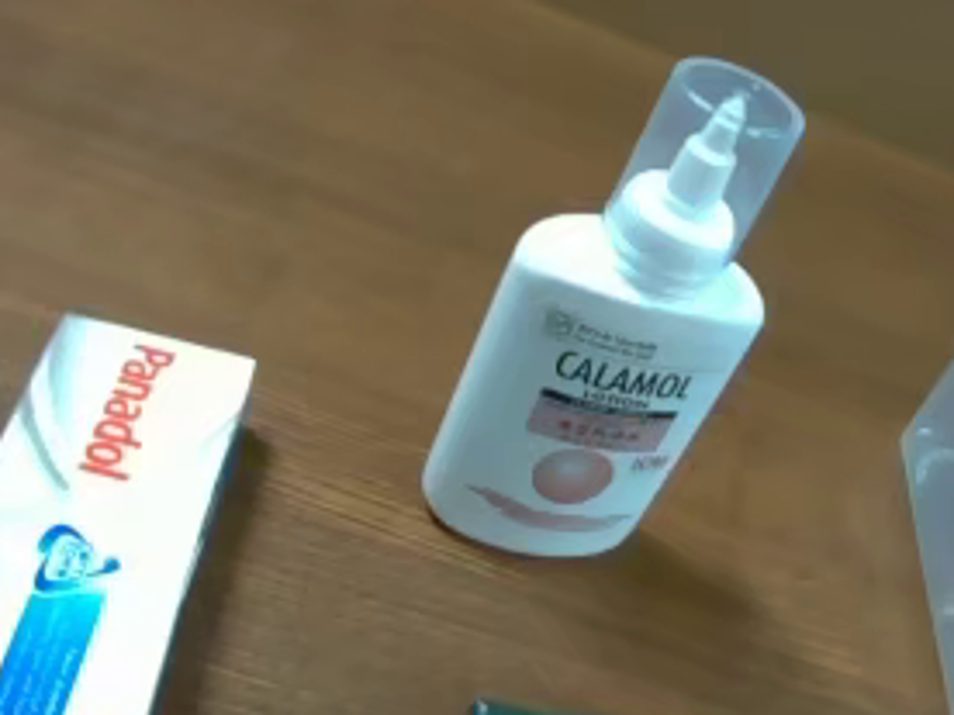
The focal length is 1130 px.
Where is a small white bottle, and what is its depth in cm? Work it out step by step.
Position in the image: (623, 319)
Edge pixels: (516, 246), (727, 379)
Size in the image = √((727 − 516)² + (379 − 246)²) = 249 px
True size ≈ 6.0 cm
Distance from the camera = focal length × true size ÷ size in the image = 1130 × 6.0 ÷ 249 = 27.2 cm
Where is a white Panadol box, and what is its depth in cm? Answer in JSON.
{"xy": [12, 689], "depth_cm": 21.3}
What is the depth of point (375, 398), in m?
0.338
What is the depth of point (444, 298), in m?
0.383
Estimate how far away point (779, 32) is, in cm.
57.6
